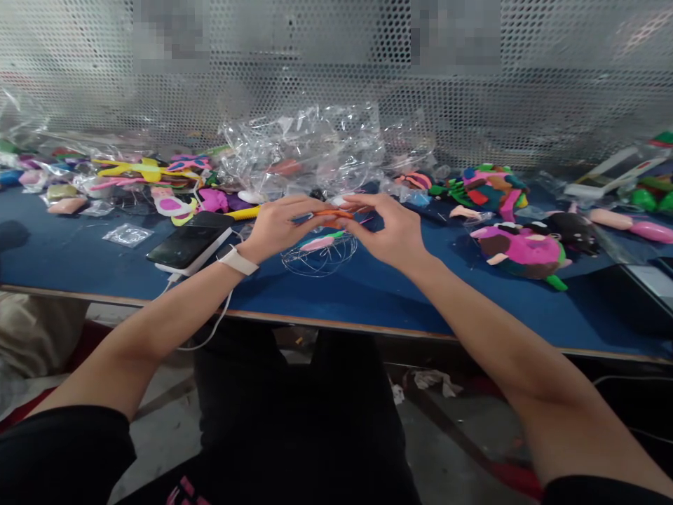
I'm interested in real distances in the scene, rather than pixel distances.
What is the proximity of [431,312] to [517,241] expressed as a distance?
22.8cm

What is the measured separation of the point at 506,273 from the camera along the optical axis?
1.445 ft

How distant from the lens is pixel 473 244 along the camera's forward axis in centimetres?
48.4

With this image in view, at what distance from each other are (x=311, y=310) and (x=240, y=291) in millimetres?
120

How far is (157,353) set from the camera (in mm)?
240

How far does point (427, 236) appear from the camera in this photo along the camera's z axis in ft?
1.565

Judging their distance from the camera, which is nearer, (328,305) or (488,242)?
(328,305)

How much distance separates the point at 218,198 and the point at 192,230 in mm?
146

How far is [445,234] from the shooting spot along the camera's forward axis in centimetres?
48.9

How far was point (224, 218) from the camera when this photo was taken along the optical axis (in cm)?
39.2

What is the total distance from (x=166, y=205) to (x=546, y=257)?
707mm

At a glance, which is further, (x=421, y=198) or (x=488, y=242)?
(x=421, y=198)

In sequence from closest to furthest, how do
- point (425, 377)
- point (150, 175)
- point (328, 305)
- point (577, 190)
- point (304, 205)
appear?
1. point (304, 205)
2. point (328, 305)
3. point (150, 175)
4. point (577, 190)
5. point (425, 377)

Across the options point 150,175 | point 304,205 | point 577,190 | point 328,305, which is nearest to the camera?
point 304,205

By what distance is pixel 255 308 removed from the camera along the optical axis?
1.036ft

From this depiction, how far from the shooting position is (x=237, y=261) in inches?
10.83

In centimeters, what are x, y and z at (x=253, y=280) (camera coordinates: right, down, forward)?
(-13.9, 6.2, 34.7)

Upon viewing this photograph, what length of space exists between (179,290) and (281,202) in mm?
203

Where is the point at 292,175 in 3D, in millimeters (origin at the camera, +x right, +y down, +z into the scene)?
(-112, -257, 544)

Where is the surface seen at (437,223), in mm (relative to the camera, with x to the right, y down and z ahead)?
(202, -80, 499)

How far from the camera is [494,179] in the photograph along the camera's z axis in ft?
1.708

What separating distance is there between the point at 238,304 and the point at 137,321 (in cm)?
12.8

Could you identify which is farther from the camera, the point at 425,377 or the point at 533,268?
the point at 425,377
